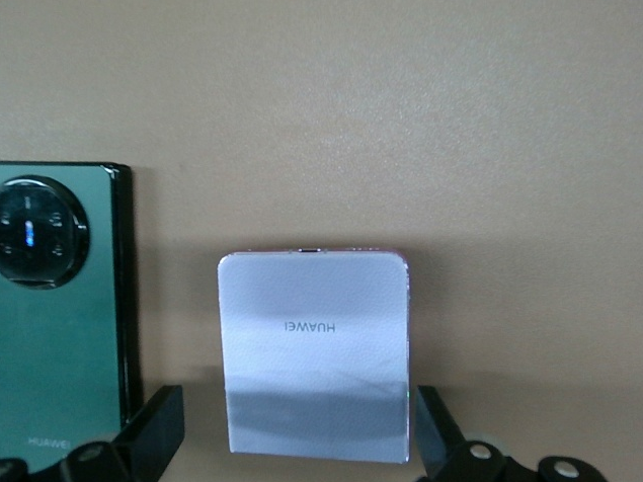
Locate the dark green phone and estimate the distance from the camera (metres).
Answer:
[58, 314], 0.166 metres

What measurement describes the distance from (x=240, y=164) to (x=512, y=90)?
110mm

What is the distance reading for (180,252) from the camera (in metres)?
0.169

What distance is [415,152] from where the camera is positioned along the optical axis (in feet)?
0.507

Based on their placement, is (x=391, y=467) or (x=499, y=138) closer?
(x=499, y=138)

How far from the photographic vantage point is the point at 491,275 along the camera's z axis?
15.7 centimetres

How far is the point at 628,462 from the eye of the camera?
0.523ft

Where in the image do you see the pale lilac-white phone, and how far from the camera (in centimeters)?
(313, 353), 15.2 centimeters

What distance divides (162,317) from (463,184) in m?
0.140

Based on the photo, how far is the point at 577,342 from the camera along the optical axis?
0.156 m

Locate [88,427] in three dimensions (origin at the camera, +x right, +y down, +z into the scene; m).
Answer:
(-0.103, 0.082, 0.171)

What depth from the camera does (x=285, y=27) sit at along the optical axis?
15.4cm

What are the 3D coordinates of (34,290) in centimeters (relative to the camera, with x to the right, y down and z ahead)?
(-12.1, 2.1, 16.5)

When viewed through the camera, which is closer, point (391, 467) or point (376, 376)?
point (376, 376)

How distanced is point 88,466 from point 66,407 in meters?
0.091

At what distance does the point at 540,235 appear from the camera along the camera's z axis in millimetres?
153

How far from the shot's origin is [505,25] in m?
0.146

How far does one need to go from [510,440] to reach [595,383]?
1.65 inches
